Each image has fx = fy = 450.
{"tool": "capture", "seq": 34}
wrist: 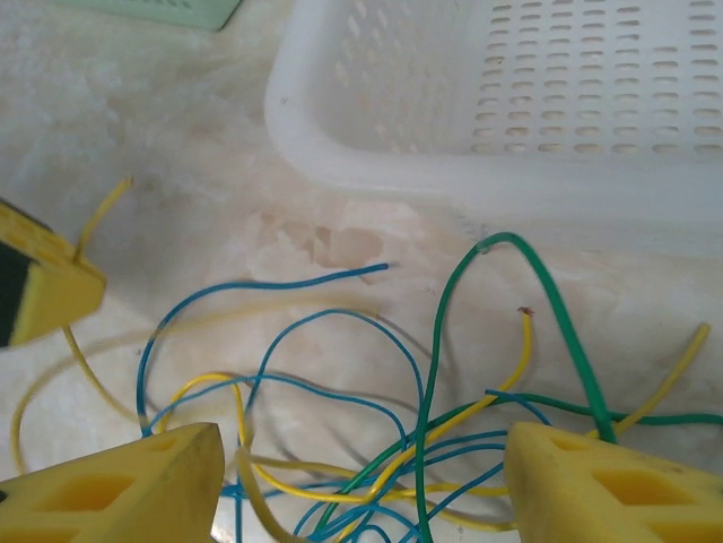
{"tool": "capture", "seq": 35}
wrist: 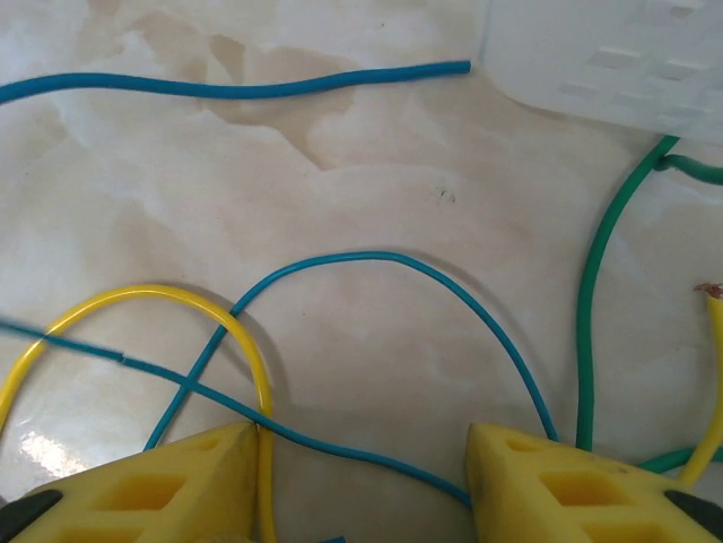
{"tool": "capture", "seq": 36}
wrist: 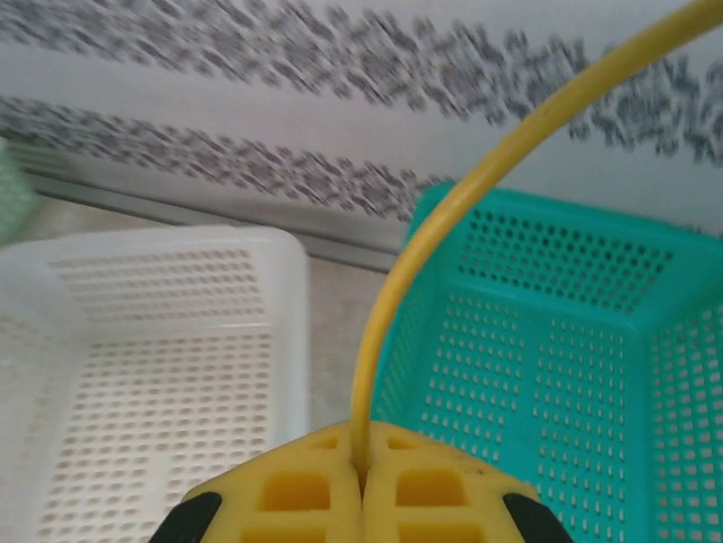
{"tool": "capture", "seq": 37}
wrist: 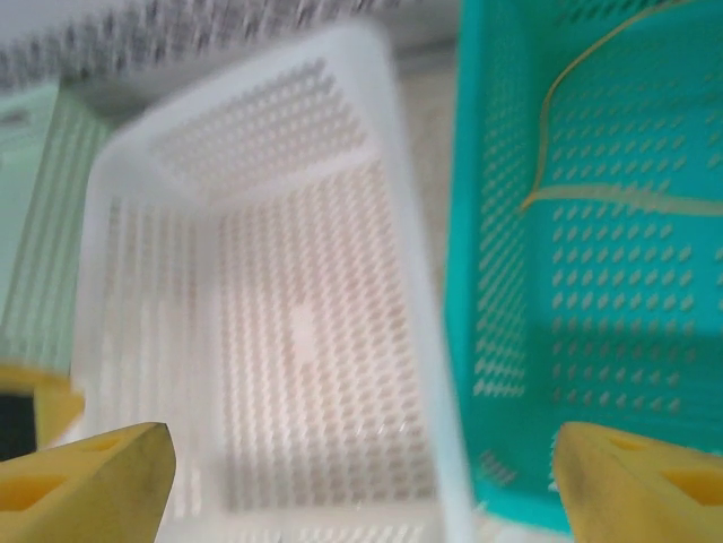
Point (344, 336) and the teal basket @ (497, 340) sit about 134 millimeters from each other.
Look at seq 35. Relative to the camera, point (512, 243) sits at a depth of 103 millimeters.
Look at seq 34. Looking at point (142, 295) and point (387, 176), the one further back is point (142, 295).
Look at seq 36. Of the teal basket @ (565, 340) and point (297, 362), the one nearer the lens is point (297, 362).
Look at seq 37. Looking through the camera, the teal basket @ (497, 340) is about 242 millimeters away.
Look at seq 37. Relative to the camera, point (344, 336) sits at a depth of 343 millimeters.
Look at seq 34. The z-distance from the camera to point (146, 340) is 243 millimeters.
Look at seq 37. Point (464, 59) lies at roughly 247 millimeters from the camera.
